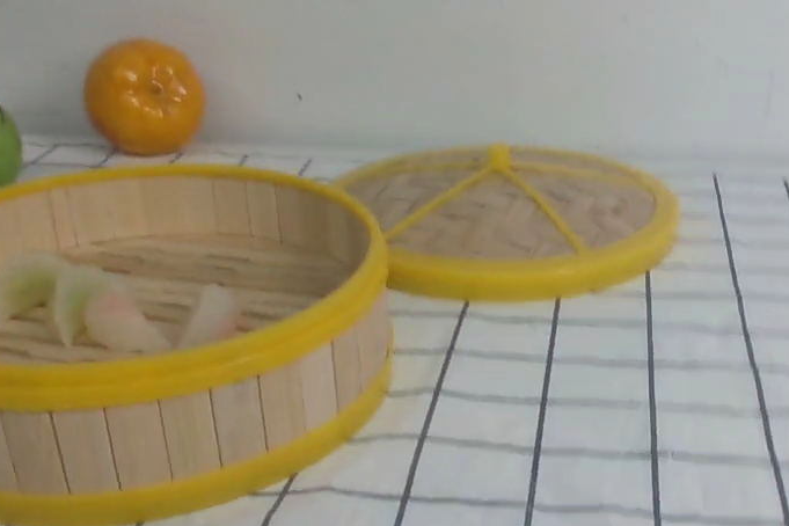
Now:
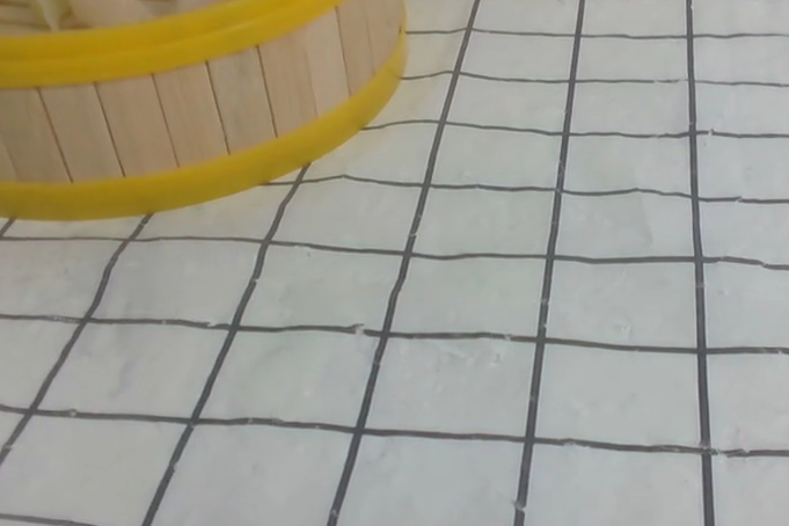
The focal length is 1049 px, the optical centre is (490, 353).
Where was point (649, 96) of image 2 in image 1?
[614, 418]
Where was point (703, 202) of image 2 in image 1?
[665, 520]
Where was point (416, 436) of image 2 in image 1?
out of view
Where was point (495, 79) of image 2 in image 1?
[473, 396]
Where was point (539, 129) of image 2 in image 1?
[512, 444]
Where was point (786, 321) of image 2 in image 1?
out of view
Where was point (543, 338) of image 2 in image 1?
out of view
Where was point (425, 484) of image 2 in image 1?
out of view
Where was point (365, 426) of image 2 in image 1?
out of view
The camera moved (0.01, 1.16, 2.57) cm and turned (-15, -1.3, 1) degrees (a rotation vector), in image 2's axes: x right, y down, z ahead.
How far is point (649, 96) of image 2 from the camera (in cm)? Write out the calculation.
Match in image 1: (614, 418)
Lens distortion: small
With the camera's turn undone = (614, 418) rotated by (15, 1.3, -1) degrees = (640, 138)
Parallax in y = 138 - 96 = 42 px
Pixels from centre = 138 - 353 = -215 px
Depth = (focal length * move down - pixels from centre * move ahead) / parallax = (1049 * 1.16 - (-215) * 2.57) / 42 = (1216.84 - (-552.55)) / 42 = 1769.39 / 42 = 42.1 cm
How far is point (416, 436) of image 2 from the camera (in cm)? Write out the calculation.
Match in image 1: out of view, so can't triangulate
Depth by eye ≈ 29.4 cm
